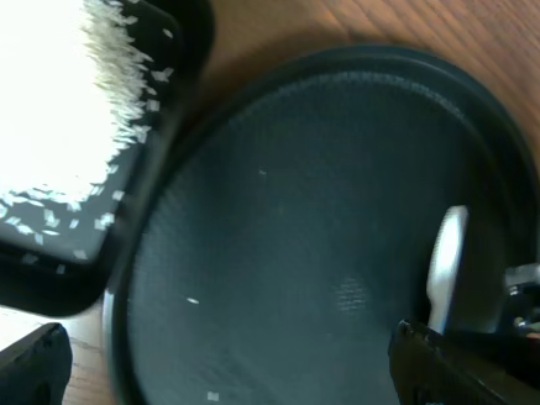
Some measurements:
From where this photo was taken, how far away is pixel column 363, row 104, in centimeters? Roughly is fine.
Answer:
29 centimeters
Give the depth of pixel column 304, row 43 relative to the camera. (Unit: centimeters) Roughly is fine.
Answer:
27 centimeters
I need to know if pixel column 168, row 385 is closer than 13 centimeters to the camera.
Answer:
No
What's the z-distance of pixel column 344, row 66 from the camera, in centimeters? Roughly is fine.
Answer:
27 centimeters
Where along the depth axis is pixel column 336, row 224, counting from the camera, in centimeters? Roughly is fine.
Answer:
30 centimeters
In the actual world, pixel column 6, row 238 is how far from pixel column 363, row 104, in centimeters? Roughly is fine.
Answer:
25 centimeters
